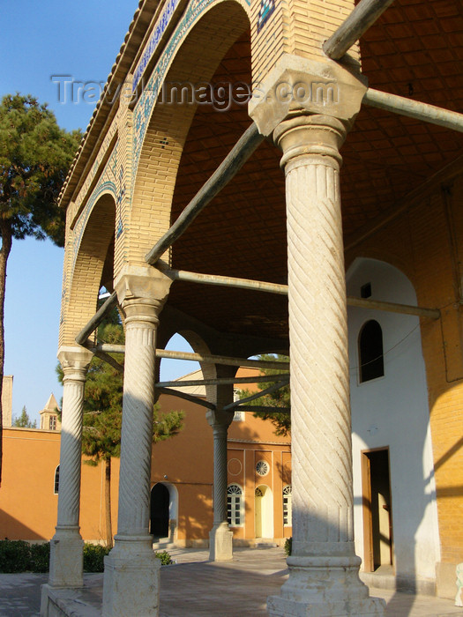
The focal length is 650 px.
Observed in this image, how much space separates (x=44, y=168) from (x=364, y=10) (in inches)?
559

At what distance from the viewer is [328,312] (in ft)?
13.2

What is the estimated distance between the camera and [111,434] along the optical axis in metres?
17.2

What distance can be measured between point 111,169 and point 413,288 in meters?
4.70

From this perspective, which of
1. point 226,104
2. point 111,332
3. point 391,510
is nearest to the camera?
point 226,104

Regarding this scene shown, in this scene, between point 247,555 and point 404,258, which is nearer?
point 404,258

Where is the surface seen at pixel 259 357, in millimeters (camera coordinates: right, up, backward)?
(1203, -2086, -27531)

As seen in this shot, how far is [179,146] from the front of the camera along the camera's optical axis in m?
7.82

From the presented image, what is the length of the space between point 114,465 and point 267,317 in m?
10.6

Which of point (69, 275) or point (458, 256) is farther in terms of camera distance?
point (69, 275)

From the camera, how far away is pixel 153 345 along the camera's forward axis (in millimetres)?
7707

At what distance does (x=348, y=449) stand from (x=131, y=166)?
5.44 meters

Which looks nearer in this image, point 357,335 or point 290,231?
point 290,231

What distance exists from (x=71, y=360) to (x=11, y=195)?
305 inches

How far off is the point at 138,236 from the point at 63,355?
3709 mm

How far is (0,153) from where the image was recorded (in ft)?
53.2

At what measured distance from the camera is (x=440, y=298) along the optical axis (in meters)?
8.70

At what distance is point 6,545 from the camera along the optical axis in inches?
645

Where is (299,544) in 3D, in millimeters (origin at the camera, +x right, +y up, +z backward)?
(391, -1358, -3717)

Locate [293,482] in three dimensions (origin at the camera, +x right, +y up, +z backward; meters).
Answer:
(0.37, -1.06, -3.92)

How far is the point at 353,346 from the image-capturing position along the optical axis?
1057 centimetres

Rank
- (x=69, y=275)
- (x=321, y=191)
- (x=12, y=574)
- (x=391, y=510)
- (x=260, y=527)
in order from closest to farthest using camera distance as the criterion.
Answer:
1. (x=321, y=191)
2. (x=391, y=510)
3. (x=69, y=275)
4. (x=12, y=574)
5. (x=260, y=527)

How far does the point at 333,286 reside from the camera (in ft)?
13.4
